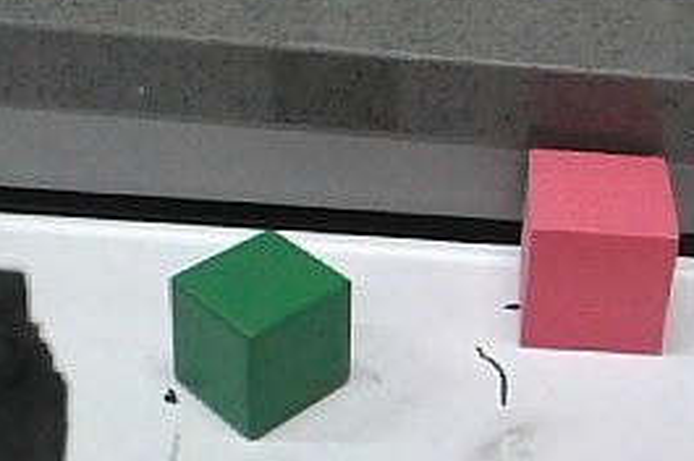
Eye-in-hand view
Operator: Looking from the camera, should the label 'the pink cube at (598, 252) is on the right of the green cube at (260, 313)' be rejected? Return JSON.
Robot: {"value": "no"}
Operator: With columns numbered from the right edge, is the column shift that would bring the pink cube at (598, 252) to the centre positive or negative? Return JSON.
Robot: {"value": "positive"}
